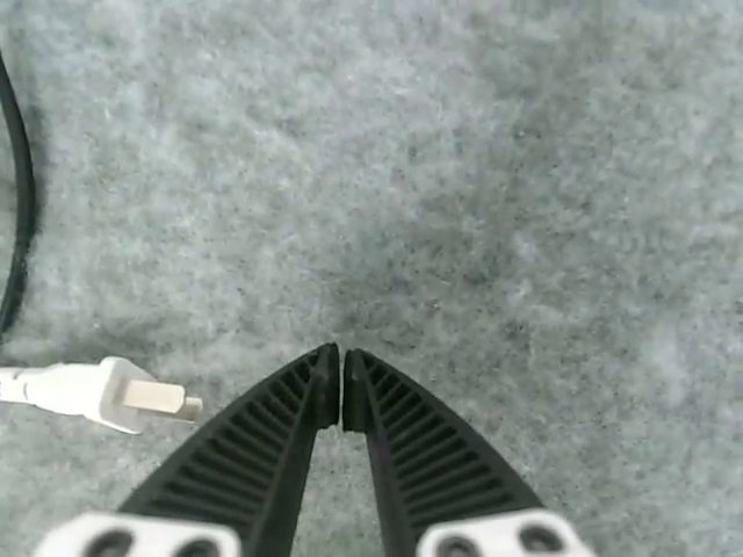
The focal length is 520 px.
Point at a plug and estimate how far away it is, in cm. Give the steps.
Location: (110, 391)
Edge pixels: (92, 420), (108, 356)
Size in pixels = sqrt((108 - 92)^2 + (420 - 356)^2) = 66 px
Actual size ≈ 1.5 cm
Distance = focal length * actual size / size in pixels = 520 * 1.5 / 66 = 11.8 cm
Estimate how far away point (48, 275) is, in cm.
13.6
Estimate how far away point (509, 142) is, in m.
0.14
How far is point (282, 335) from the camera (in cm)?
13.9
